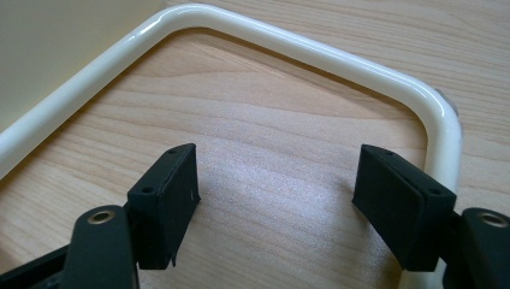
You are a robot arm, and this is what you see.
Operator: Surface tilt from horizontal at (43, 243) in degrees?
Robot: 0
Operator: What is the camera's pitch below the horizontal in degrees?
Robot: 60
